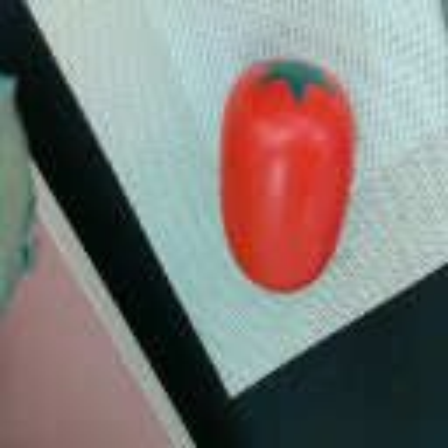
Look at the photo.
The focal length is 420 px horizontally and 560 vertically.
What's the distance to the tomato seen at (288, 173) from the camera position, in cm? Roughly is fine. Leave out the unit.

13

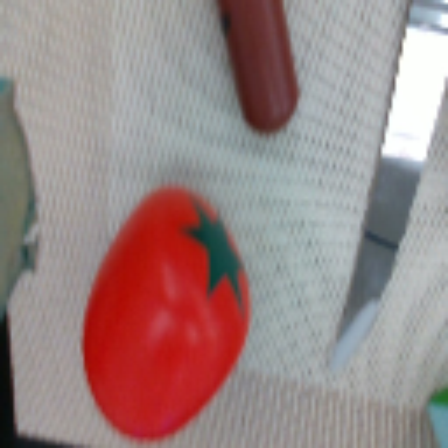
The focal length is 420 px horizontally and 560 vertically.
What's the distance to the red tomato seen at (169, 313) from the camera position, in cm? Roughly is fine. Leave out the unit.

13

